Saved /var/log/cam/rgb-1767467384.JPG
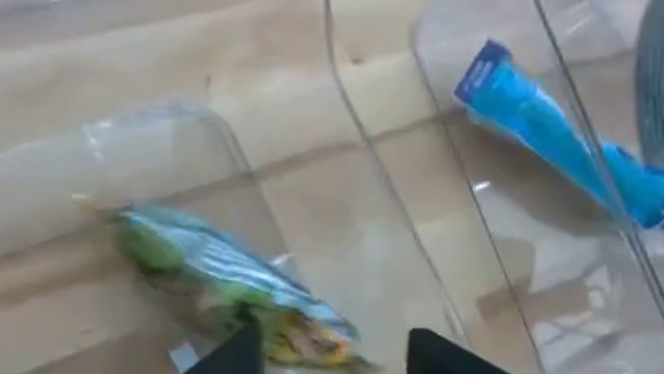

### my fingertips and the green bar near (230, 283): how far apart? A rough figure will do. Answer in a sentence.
The green bar near (230, 283) is located 4in from the end effector's fingertips.

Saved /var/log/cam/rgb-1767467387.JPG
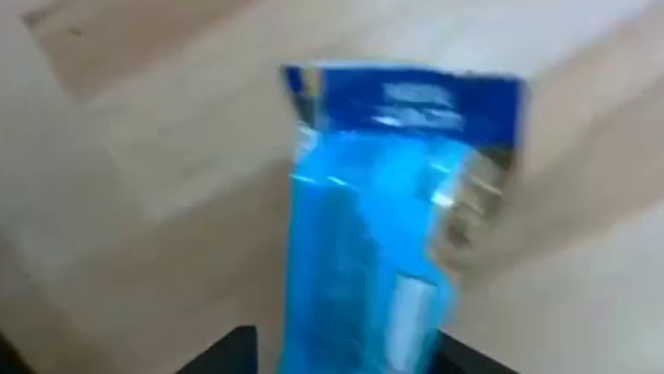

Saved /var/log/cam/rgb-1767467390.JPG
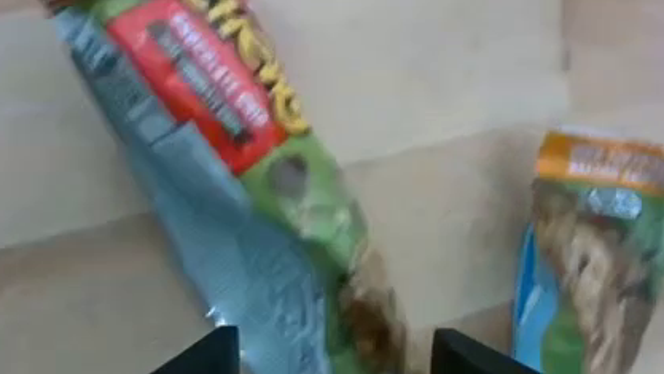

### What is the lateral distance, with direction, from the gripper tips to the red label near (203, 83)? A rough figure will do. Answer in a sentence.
I need to move sideways to line up with the red label near (203, 83), and the move is 1in to the left.

